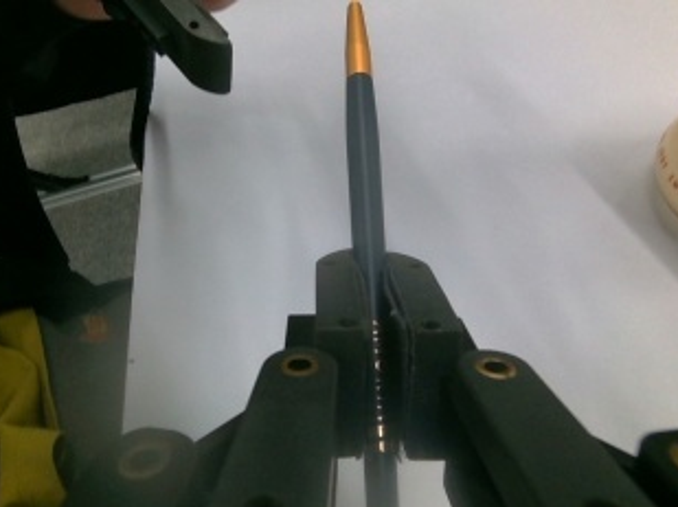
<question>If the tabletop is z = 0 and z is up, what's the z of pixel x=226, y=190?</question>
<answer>0mm</answer>
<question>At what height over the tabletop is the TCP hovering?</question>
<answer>103mm</answer>
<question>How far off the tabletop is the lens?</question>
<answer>198mm</answer>
